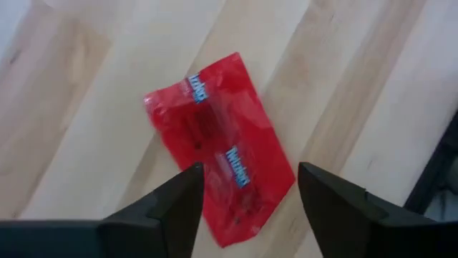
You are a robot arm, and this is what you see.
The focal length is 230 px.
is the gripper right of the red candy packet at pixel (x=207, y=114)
yes
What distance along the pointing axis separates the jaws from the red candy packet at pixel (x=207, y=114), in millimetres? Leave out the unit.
33
